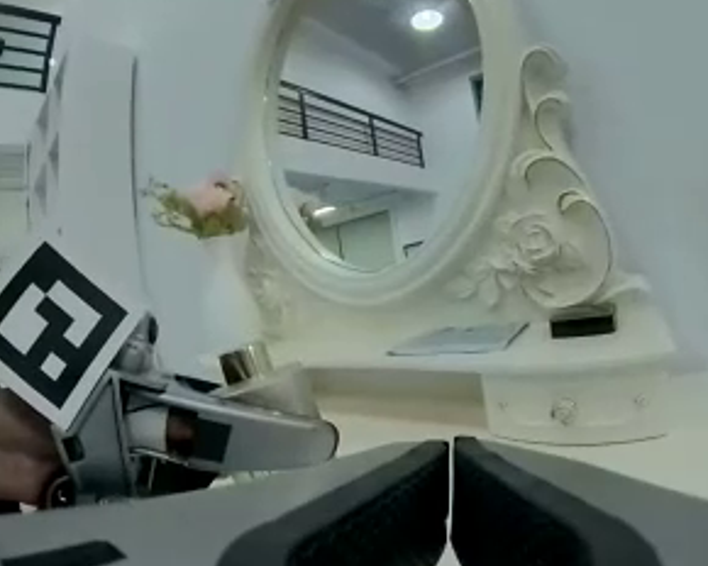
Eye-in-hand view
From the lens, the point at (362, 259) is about 24.1 inches away.
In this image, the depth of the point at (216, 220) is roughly 25.4 inches.
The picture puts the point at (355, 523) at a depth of 2.7 inches.
